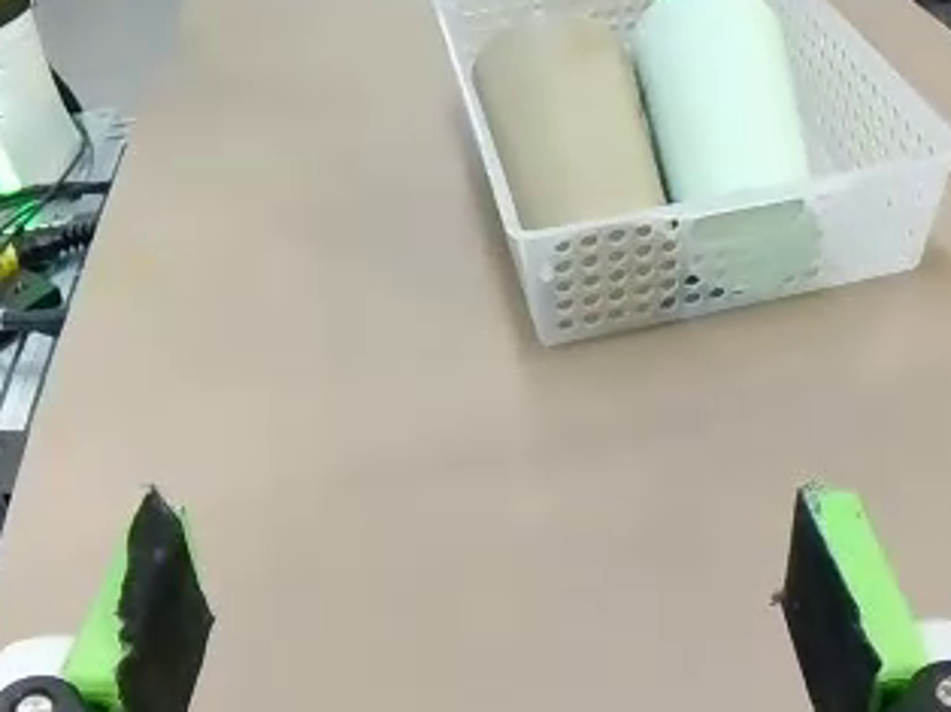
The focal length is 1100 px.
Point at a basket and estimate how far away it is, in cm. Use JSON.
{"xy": [725, 280], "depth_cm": 48.9}
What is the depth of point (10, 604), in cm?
38.3
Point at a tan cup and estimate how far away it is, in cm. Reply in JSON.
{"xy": [570, 119], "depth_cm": 51.1}
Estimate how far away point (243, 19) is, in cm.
90.8
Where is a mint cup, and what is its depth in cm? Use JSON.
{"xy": [725, 110], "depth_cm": 51.7}
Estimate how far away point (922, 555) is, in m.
0.370
